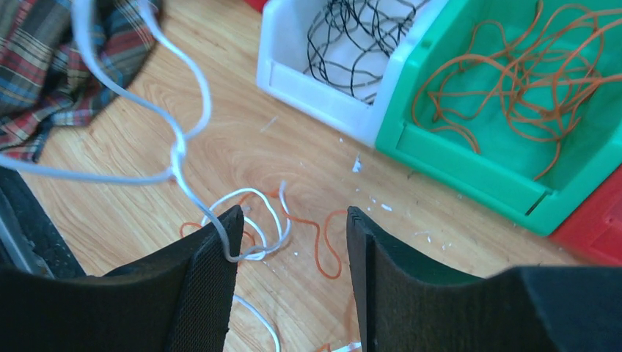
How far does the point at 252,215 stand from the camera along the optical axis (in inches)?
10.49

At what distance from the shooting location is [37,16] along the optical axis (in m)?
0.304

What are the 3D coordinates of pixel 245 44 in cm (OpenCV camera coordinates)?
(-6.8, -14.1, 34.2)

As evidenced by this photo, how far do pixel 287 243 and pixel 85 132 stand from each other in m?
0.272

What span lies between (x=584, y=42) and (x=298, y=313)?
0.280 metres

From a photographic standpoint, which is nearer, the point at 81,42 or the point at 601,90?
the point at 601,90

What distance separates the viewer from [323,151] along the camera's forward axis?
0.274 meters

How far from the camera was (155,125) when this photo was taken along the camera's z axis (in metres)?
0.329

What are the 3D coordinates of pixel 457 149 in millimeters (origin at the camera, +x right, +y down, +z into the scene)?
(96, -16, 201)

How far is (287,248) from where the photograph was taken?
0.817 ft

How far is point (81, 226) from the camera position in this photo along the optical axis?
30.3 cm

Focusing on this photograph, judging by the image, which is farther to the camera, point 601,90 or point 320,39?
point 320,39

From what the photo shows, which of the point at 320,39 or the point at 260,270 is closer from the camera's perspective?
the point at 260,270

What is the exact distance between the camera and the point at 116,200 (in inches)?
11.99

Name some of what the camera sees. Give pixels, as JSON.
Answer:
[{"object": "taut white cable", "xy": [176, 158]}, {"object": "loose strands", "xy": [262, 238]}]

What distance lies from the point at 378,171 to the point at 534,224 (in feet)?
0.358

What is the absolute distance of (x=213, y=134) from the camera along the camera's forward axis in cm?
30.7

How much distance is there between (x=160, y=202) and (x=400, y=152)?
8.61 inches
